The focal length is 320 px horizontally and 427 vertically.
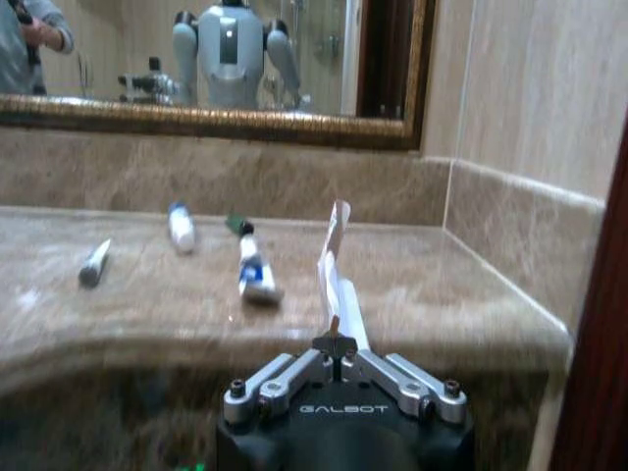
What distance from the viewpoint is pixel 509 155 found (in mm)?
551

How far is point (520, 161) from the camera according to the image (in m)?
0.521

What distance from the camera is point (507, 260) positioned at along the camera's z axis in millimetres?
528

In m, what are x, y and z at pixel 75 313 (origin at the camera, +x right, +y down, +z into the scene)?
(-0.288, 0.065, 0.378)

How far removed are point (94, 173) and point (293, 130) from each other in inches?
17.12

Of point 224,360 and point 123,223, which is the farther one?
point 123,223

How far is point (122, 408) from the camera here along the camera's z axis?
0.390 meters

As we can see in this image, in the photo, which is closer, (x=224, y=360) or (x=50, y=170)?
(x=224, y=360)

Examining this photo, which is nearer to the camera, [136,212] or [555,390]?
[555,390]

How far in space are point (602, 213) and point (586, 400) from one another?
0.534ft

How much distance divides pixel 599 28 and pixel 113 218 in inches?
33.12

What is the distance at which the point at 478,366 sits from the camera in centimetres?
38.7

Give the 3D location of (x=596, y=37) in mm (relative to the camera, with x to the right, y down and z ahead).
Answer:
(343, -188, 394)

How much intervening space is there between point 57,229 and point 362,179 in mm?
614

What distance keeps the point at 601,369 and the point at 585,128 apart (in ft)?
0.723

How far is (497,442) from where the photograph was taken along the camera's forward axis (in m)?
0.398

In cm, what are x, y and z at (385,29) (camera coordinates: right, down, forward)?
(14.4, -33.7, 67.8)

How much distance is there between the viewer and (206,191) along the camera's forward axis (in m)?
0.707

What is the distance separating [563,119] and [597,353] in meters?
0.235

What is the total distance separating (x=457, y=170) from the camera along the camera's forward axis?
70.8cm

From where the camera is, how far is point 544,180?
0.467 meters
